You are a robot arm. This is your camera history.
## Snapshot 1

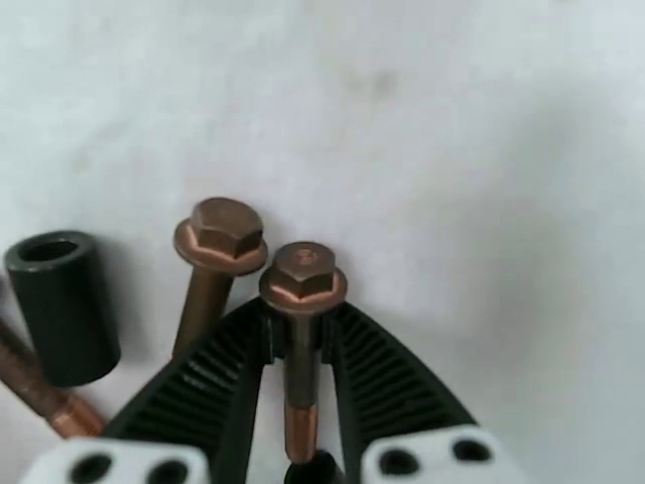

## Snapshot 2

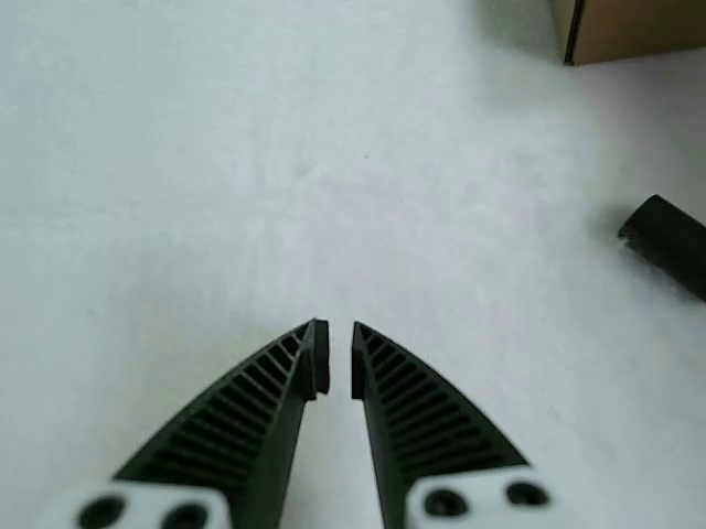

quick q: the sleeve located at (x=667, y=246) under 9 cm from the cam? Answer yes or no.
no
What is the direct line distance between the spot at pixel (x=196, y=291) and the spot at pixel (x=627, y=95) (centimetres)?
18.8
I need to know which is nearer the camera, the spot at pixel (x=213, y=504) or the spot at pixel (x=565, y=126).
spot at pixel (x=213, y=504)
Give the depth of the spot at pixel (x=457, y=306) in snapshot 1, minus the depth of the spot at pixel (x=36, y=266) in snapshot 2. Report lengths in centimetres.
-9.0
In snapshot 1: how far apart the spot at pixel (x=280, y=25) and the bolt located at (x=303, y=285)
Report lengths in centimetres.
6.1
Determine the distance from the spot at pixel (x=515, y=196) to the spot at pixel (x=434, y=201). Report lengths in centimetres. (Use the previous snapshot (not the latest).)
2.1
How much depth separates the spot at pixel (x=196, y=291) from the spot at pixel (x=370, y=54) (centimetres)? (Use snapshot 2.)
3.6
